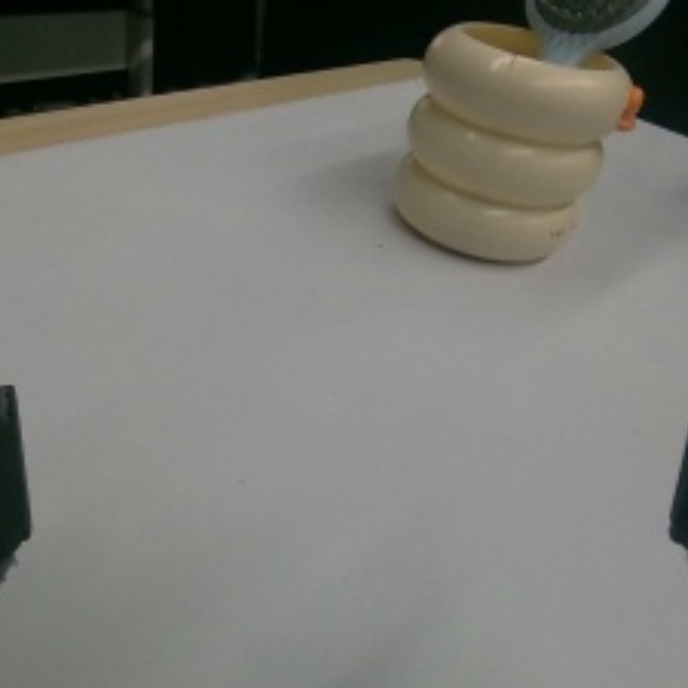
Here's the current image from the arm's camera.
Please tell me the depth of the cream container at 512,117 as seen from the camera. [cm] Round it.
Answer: Roughly 30 cm.
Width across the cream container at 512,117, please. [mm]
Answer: Roughly 97 mm.
